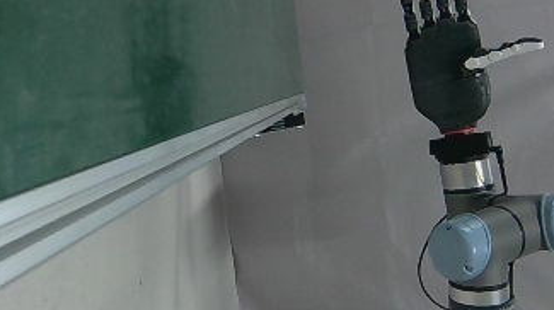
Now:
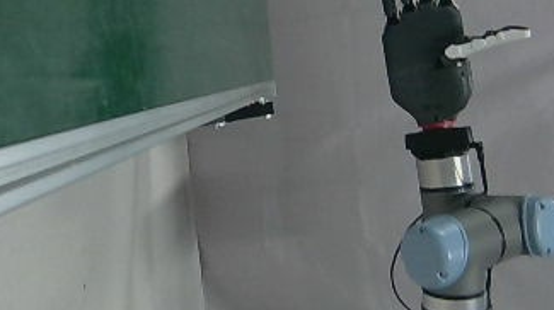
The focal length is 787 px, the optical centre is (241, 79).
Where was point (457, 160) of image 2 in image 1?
[478, 164]
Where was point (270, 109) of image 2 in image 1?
[301, 121]
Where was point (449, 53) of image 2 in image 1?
[468, 65]
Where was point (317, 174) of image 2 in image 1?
[345, 180]
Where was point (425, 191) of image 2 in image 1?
[448, 193]
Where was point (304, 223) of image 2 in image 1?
[333, 228]
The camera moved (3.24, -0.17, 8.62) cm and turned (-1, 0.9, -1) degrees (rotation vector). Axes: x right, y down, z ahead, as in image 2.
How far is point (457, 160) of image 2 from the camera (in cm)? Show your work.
Match in image 1: (478, 164)
Lens distortion: small
Without the rotation = (478, 164) rotated by (1, -0.9, 1) degrees = (463, 154)
Parallax in x = 463 − 457 = 6 px, too small to triangulate
Depth by eye ≈ 102.6 cm
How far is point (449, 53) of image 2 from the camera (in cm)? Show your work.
Match in image 1: (468, 65)
Lens distortion: small
Without the rotation = (468, 65) rotated by (1, -0.9, 1) degrees = (455, 55)
Parallax in x = 455 − 449 = 6 px, too small to triangulate
Depth by eye ≈ 104.4 cm
